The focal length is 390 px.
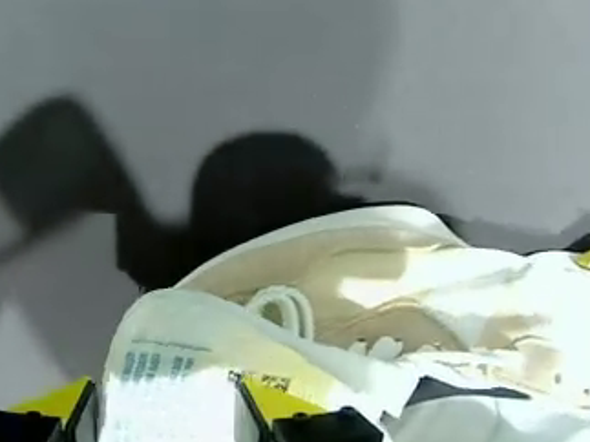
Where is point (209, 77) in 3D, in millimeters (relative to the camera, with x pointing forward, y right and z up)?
(171, -37, 68)

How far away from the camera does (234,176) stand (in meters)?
0.18

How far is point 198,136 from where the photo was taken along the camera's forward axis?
0.17 meters

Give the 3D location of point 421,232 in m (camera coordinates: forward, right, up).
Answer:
(0.181, 0.062, -0.005)

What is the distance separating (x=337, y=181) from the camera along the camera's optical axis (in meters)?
0.18

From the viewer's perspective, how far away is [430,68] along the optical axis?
0.18 m

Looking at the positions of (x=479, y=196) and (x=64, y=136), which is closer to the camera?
(x=64, y=136)

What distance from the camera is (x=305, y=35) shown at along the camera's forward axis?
0.564 ft

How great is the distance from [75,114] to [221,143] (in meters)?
0.08

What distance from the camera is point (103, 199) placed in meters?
0.17

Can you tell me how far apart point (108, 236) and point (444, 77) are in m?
0.19

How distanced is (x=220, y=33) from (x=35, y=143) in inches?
4.40

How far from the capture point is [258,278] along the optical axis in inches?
6.56

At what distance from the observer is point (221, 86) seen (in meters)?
0.17

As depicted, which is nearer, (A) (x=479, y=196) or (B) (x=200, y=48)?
(B) (x=200, y=48)

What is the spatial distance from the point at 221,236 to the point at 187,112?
0.06m

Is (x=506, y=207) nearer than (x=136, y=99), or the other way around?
(x=136, y=99)

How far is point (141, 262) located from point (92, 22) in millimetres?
129

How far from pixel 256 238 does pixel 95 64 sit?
119 mm

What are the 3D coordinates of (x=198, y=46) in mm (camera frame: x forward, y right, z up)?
(168, -42, 84)

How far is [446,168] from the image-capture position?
0.19 meters
